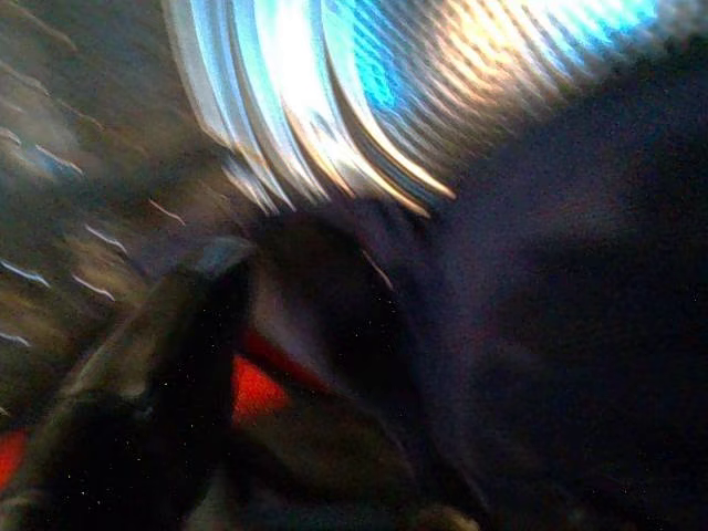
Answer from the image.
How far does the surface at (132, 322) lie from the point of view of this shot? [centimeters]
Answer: ~6.0 centimeters
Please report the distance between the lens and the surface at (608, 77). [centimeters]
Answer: ~6.0 centimeters
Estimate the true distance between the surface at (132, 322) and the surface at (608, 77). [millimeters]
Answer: ~73 millimeters
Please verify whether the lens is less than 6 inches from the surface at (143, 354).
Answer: Yes
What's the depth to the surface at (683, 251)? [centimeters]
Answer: ~6.3 centimeters
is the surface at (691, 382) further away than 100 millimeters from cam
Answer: No
